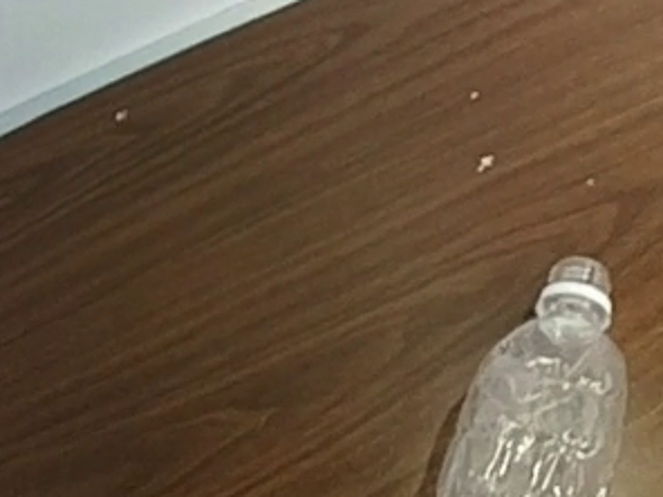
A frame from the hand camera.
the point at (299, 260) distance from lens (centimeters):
36.8
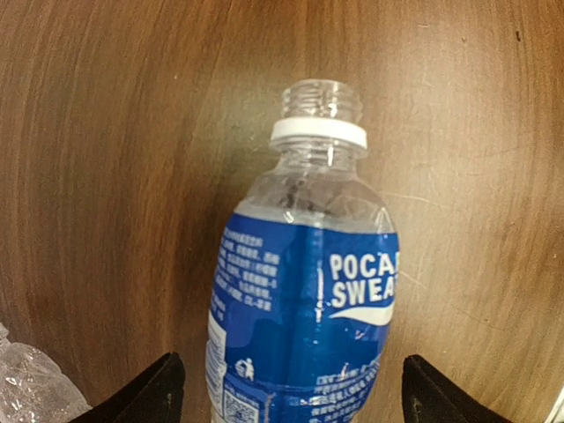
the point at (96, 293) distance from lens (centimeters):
13.3
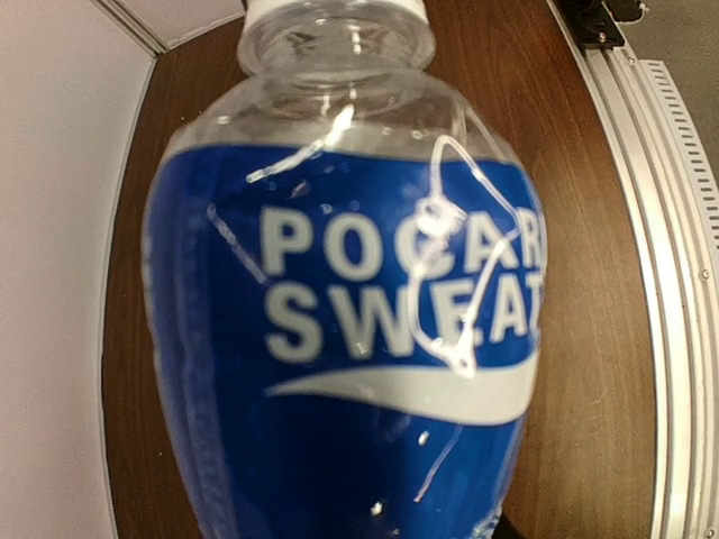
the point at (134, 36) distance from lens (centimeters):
55.8
